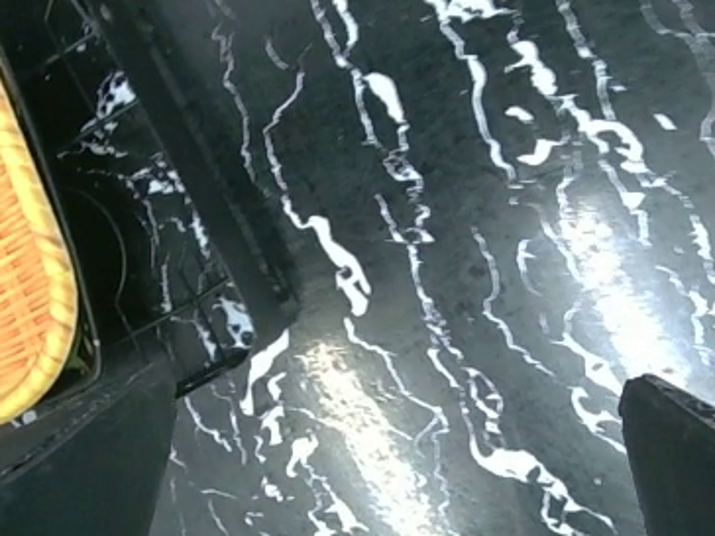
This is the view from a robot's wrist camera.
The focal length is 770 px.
Prompt: Camera-to-point <672, 4> range?
[1] 35 cm
[2] 10 cm
[3] 19 cm
Response: [1]

Prompt: Is it point <323, 20> or point <162, 462> that's closer to the camera?
[1] point <162, 462>
[2] point <323, 20>
Response: [1]

Prompt: How far is point <95, 71> away from point <527, 214>?
[1] 44 cm
[2] 87 cm
[3] 11 cm
[4] 22 cm
Response: [4]

